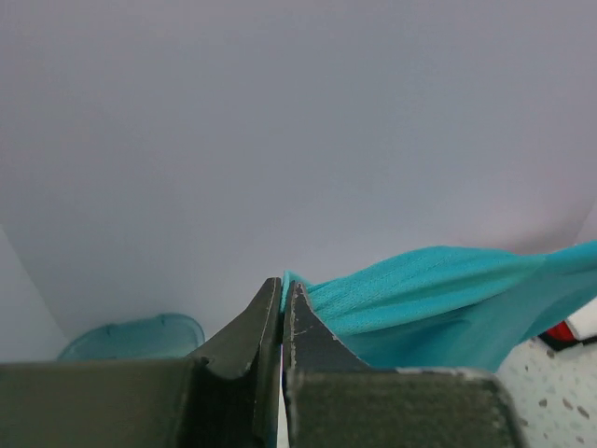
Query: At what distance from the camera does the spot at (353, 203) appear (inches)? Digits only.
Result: 27
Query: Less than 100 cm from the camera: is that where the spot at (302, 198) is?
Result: Yep
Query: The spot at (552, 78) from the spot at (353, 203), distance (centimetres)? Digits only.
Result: 42
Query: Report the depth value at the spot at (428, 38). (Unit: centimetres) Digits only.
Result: 55
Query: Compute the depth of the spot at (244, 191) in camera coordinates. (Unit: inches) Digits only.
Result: 24
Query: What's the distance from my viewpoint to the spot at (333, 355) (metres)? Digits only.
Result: 0.08
